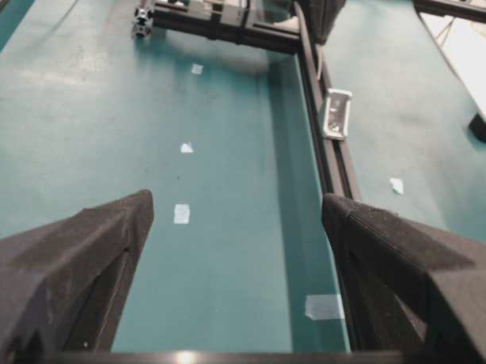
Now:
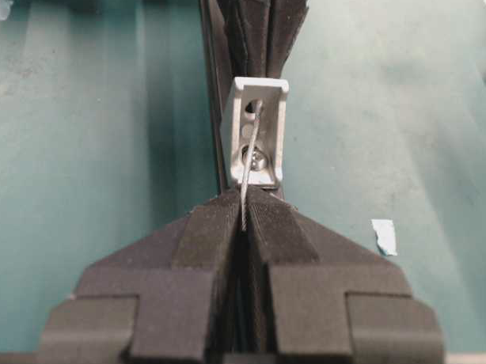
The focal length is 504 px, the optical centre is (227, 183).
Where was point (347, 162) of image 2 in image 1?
[378, 153]
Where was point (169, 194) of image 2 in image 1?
[286, 152]
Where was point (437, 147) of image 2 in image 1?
[430, 154]
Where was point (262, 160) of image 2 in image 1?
[337, 127]
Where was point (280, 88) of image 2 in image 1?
[347, 95]
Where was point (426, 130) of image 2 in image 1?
[424, 146]
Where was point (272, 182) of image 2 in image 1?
[342, 136]
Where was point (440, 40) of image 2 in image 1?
[437, 107]
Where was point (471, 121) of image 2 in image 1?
[452, 145]
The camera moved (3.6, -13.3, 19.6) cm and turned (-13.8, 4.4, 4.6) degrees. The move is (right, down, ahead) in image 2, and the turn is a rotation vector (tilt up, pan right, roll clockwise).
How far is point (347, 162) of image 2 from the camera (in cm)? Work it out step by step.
Match in image 1: (378, 153)
Lens distortion: small
Without the rotation = (378, 153) rotated by (13.8, -4.4, -4.6) degrees = (335, 18)
Disparity in y = 18 - 162 = -144 px
Pixels from centre = 18 - 183 = -165 px
Depth = (focal length · move down - pixels from centre · move ahead) / disparity = (504 · (-13.3) - (-165) · 19.6) / (-144) = (-6703.2 - (-3234)) / (-144) = -3469.2 / (-144) = 24.1 cm
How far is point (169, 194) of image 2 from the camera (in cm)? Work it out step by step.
Match in image 1: (286, 152)
Lens distortion: small
Without the rotation = (286, 152) rotated by (13.8, -4.4, -4.6) degrees = (241, 23)
Disparity in y = 23 - 194 = -171 px
Pixels from centre = 23 - 183 = -160 px
Depth = (focal length · move down - pixels from centre · move ahead) / disparity = (504 · (-13.3) - (-160) · 19.6) / (-171) = (-6703.2 - (-3136)) / (-171) = -3567.2 / (-171) = 20.9 cm
